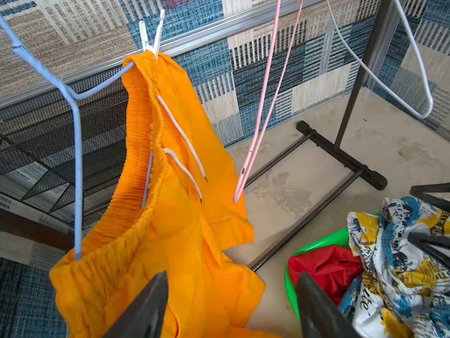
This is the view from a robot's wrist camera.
In gripper terms, how much left/right and up/down until the tool tip points at the clothespin at (x=150, y=47)? Reply in plain English.
=> You point straight at the clothespin at (x=150, y=47) after moving 12.5 cm to the left and 7.3 cm up.
Figure out whether the bright orange shorts at (x=172, y=224) lies left or right of the hand. Reply in plain English.
=> The lateral correction needed for the bright orange shorts at (x=172, y=224) is to the left.
Determine the axial distance between the fingertips and the bright orange shorts at (x=172, y=224). Reply in plain English.
=> Measured along the approach axis, the fingertips are short of the bright orange shorts at (x=172, y=224) by 10.0 cm.
Teleop check — nudging the hand 20 cm forward, would it still be short of the clothespin at (x=150, y=47)?
=> Yes
